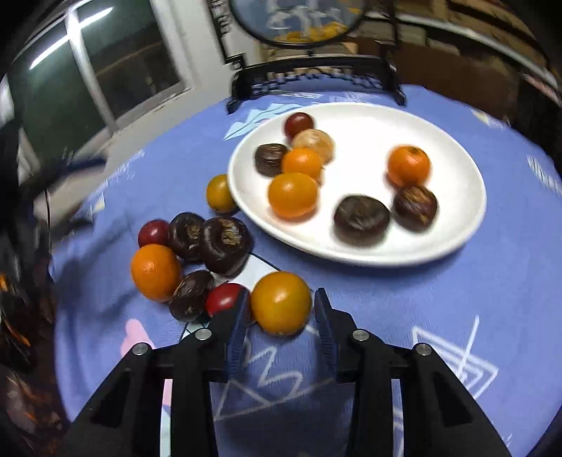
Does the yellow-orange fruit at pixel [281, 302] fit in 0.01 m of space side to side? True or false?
false
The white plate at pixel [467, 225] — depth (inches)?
4.4 in
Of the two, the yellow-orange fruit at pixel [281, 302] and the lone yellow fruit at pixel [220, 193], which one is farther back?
the lone yellow fruit
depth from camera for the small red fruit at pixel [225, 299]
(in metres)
0.125 m
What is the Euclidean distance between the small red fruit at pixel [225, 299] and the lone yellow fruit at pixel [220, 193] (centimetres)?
10.3 cm
